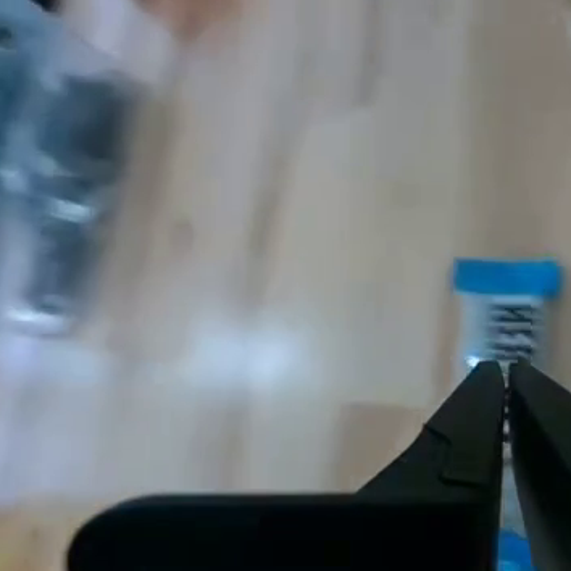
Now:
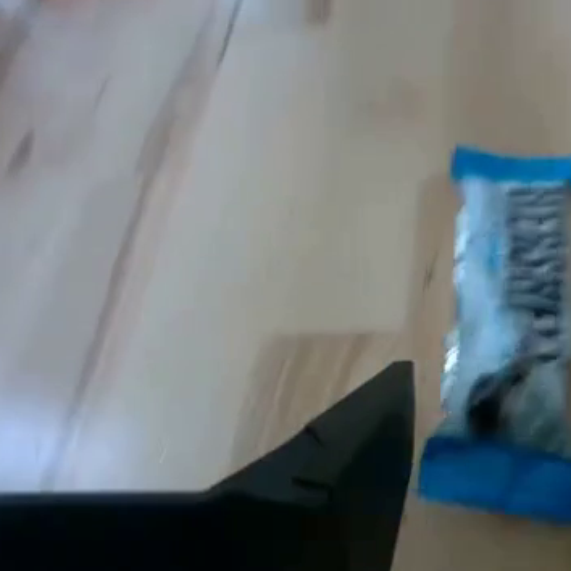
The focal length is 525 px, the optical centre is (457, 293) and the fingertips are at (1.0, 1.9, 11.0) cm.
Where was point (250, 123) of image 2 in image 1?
[320, 211]
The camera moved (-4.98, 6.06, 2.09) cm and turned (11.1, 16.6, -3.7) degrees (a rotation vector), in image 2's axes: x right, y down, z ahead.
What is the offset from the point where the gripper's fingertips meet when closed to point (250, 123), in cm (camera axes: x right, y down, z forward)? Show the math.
Same point in image 1: (320, 211)
Lens distortion: small
Corrected for the turn = (320, 211) rotated by (-11.1, -16.6, 3.7) degrees = (145, 295)
Shift in y = 295 - 123 = 172 px
Pixels from centre = 295 - 293 = 2 px
Depth = (focal length * move down - pixels from centre * move ahead) / shift = (525 * 6.06 - 2 * 2.09) / 172 = (3181.5 - 4.18) / 172 = 3177.32 / 172 = 18.5 cm
Right of the camera = (x - centre x) * depth / focal length = (250 - 457) * 18.5 / 525 = -7.3 cm
Down from the camera = (y - centre y) * depth / focal length = (123 - 293) * 18.5 / 525 = -6.0 cm
Offset = (right, down, depth) - fingertips = (-7.3, -6.0, 18.5) - (1.0, 1.9, 11.0) = (-8.3, -7.9, 7.5) cm
Is that point where the fingertips would close? no
